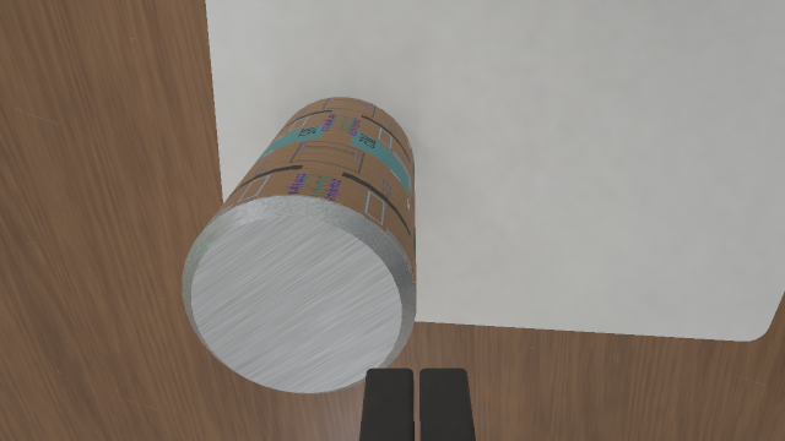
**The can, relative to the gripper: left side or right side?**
left

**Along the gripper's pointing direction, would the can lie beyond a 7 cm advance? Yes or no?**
No

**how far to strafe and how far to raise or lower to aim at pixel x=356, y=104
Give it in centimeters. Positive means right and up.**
(-2.5, 1.2)

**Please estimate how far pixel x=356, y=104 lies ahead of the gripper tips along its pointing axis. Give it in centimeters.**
15.6

